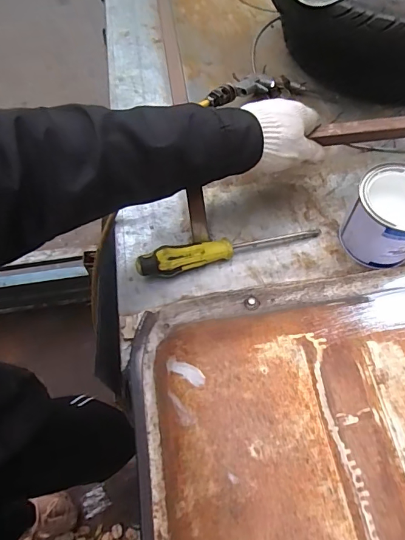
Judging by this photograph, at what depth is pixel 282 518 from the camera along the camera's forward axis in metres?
0.337

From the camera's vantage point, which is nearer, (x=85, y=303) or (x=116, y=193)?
(x=116, y=193)

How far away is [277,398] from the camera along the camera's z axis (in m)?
0.377

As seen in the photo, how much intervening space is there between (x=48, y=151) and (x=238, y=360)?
24.5 cm

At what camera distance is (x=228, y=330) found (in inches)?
16.81

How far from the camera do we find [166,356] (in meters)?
0.432

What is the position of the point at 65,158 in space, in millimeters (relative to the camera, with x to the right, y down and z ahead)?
(-105, -88, 326)

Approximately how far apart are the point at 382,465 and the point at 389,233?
0.225 meters

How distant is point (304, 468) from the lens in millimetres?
351

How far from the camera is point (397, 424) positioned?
1.184 ft

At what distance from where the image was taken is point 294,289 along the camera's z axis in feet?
1.570

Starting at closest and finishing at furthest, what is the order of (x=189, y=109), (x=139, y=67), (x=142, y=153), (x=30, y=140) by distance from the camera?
(x=30, y=140) < (x=142, y=153) < (x=189, y=109) < (x=139, y=67)

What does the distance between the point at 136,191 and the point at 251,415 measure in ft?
0.742

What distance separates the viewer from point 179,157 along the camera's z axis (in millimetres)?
375

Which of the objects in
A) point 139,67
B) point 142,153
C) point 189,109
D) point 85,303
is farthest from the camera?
point 85,303

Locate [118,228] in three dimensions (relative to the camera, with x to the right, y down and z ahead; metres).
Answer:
(-0.105, -0.055, 0.526)

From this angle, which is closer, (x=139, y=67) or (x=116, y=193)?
(x=116, y=193)

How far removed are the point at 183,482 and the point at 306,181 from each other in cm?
39.4

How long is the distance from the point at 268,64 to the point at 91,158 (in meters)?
0.463

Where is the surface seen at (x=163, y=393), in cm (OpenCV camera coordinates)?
(-3.7, 11.8, 41.4)

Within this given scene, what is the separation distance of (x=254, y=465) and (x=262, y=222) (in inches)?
11.40

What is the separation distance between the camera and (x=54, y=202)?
0.327 meters
